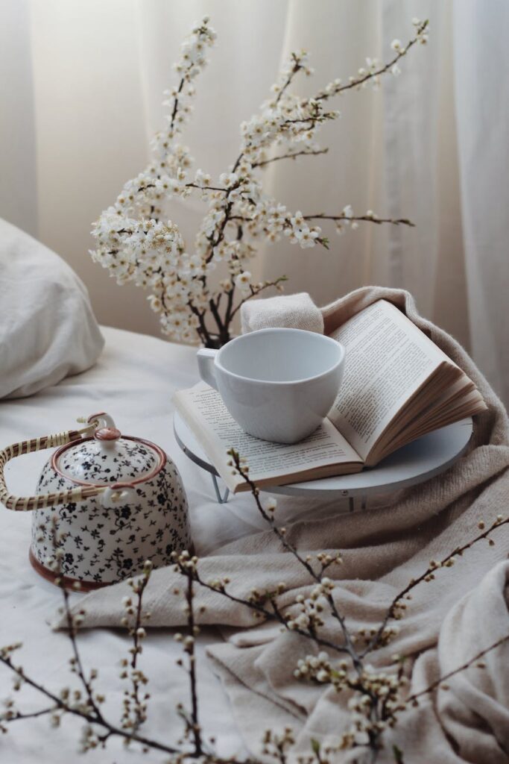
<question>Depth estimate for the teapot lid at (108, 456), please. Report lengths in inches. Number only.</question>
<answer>39.3</answer>
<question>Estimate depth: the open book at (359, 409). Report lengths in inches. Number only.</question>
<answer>41.9</answer>
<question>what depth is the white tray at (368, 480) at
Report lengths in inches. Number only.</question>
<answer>39.4</answer>
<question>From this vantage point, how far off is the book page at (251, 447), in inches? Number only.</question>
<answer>40.8</answer>
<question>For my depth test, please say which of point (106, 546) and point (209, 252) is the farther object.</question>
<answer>point (209, 252)</answer>
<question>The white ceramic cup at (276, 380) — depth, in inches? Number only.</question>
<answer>43.9</answer>
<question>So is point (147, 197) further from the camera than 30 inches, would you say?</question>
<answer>yes</answer>
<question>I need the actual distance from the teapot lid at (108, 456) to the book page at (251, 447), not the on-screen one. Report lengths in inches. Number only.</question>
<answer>4.7</answer>
